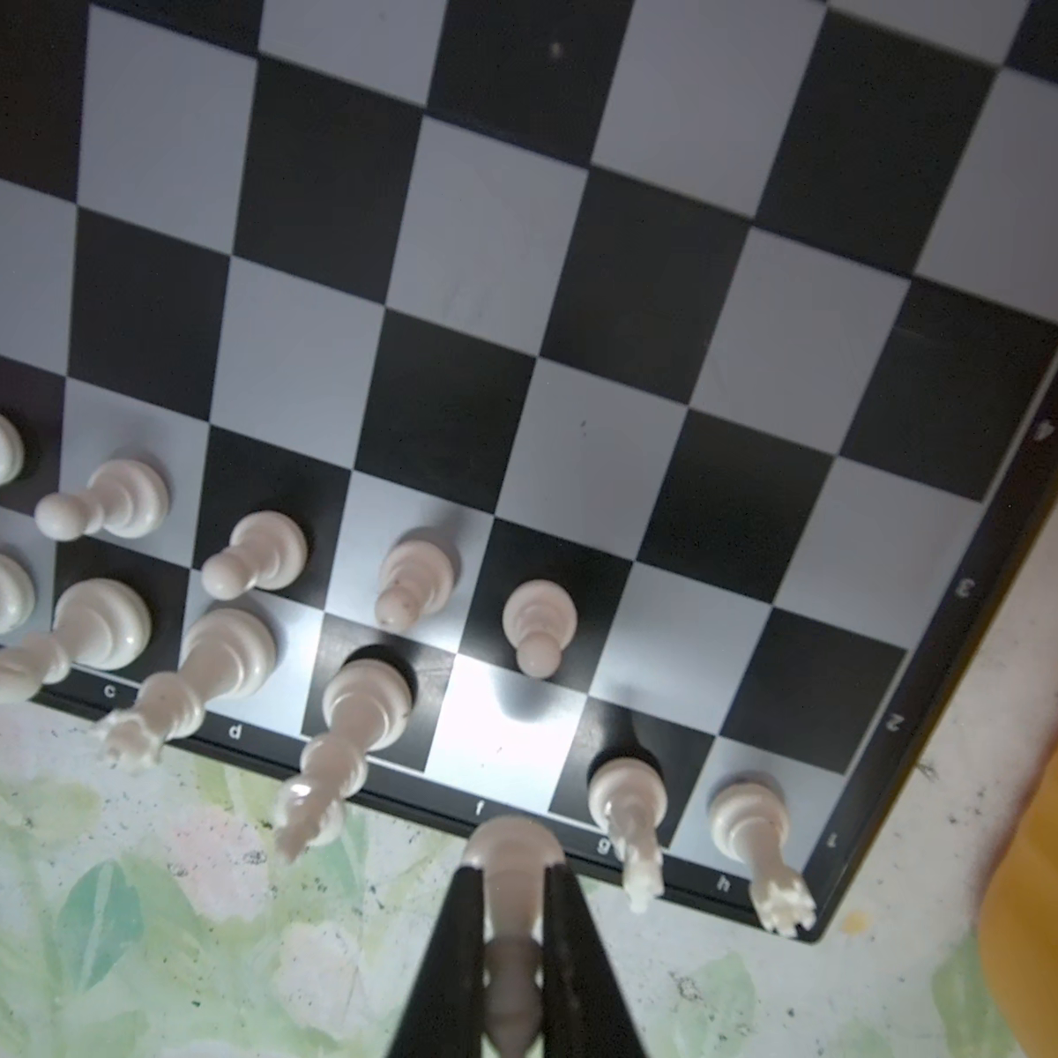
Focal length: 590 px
> How much is the width of the small white plastic pawn at (415, 582)? Measure in inches. Just the number.
0.6
> How much is the width of the square at (491, 200)? Measure in inches. Just the number.
1.3
> Not the pixel distance, the real one: how far is the board at (662, 299) from the square at (491, 200)? Measure in inches. Just the number.
1.5
> How far off is the board from whoever took this picture? Measure in inches. Just the number.
4.5
